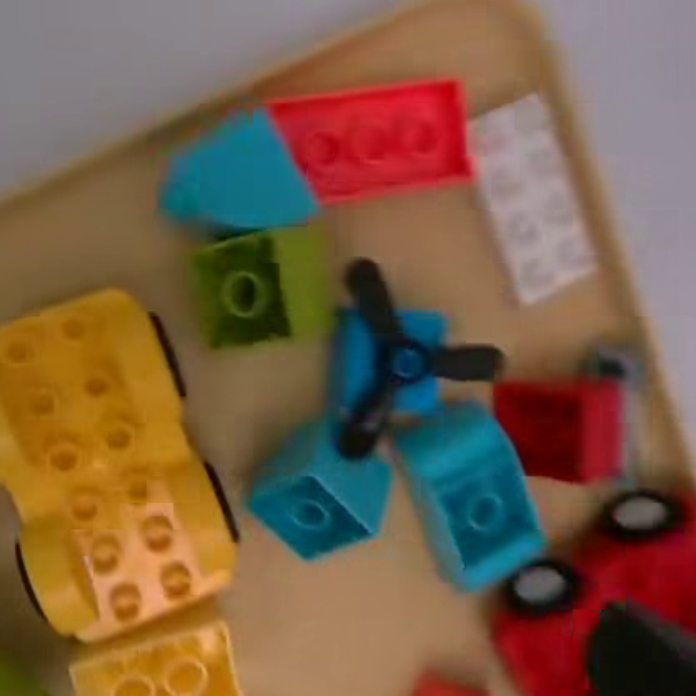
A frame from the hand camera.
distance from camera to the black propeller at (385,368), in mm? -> 201
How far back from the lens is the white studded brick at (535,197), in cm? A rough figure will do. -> 22
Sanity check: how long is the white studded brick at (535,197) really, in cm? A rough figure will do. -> 7
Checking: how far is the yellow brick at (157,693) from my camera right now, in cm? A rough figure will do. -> 20
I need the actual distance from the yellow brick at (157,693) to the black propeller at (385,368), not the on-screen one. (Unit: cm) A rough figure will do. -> 12
